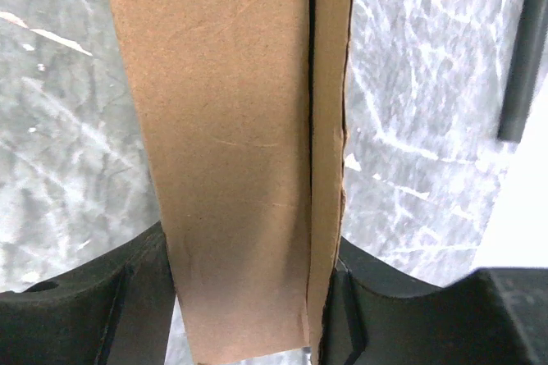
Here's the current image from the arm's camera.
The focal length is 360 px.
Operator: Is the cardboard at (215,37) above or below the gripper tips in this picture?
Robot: The cardboard at (215,37) appears above the gripper tips in the picture.
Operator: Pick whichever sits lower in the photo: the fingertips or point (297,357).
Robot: Point (297,357) is lower in the photo.
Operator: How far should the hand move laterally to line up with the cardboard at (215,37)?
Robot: Probably 6 millimetres to the left.
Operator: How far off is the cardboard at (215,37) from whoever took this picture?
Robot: I'd estimate 92 millimetres.
